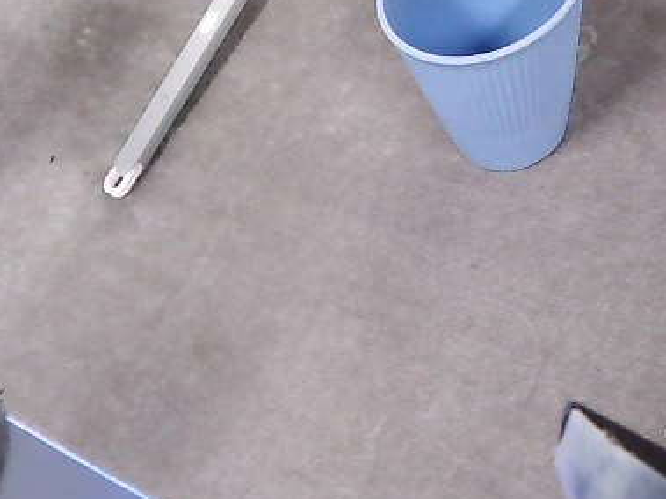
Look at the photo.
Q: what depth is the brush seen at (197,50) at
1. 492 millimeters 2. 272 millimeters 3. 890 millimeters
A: 1
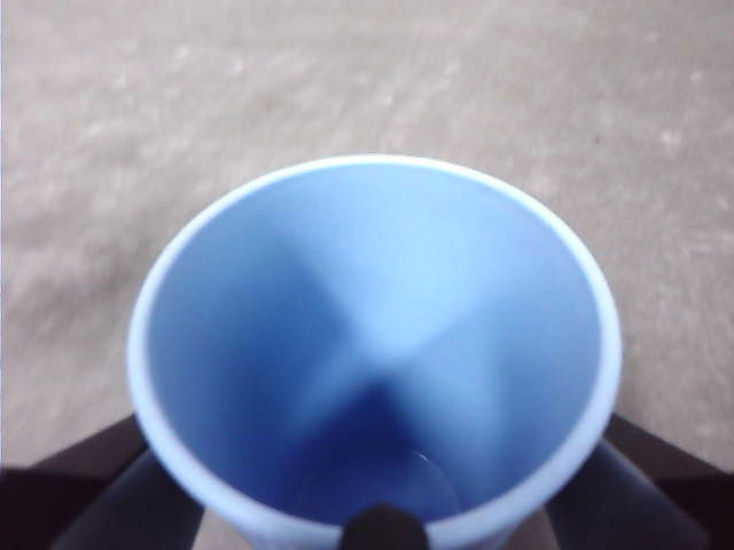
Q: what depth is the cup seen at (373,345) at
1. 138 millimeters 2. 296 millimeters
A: 1
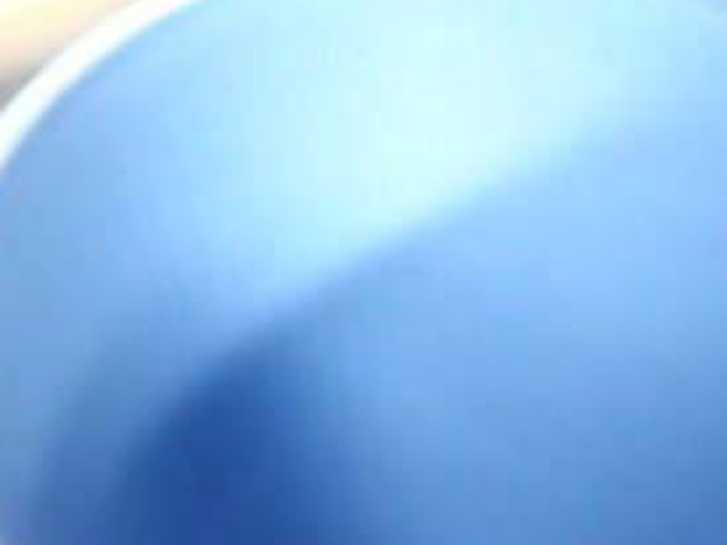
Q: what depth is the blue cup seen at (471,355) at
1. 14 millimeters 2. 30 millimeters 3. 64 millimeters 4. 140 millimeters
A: 4
